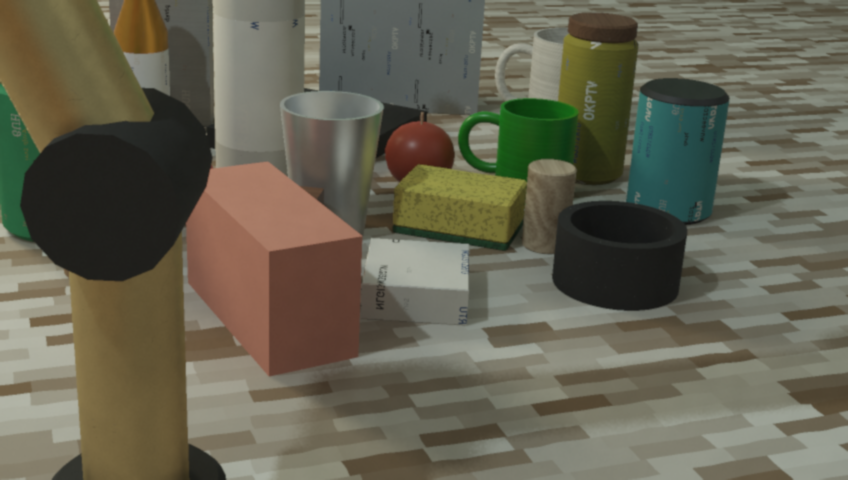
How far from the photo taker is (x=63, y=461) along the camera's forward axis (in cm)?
63.2

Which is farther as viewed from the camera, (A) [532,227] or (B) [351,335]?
(A) [532,227]

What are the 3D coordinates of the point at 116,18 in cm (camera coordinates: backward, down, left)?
(-113.8, -21.3, 29.6)

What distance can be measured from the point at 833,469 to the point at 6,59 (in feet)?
1.586

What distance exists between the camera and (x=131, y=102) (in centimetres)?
48.0

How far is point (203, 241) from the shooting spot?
2.625ft

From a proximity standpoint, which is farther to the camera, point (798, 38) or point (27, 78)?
point (798, 38)

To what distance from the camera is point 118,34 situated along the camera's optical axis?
1073 mm

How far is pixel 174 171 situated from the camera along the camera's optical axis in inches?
18.59

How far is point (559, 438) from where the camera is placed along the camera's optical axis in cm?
67.8

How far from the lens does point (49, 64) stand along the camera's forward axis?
0.459m

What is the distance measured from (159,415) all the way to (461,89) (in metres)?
0.787

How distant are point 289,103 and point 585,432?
0.375 metres

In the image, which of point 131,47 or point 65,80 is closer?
point 65,80

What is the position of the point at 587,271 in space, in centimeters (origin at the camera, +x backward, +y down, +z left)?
(-83.8, 2.2, -11.6)

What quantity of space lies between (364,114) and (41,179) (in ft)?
1.597

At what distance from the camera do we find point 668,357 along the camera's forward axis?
77.7 centimetres

